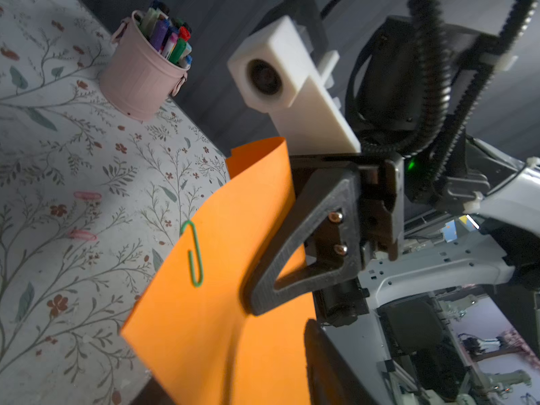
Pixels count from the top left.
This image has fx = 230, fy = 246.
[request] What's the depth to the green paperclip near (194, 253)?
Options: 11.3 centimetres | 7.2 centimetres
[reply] 7.2 centimetres
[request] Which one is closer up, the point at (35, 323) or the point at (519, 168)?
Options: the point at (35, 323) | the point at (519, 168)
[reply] the point at (35, 323)
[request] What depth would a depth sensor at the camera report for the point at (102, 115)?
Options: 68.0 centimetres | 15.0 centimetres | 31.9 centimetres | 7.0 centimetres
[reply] 31.9 centimetres
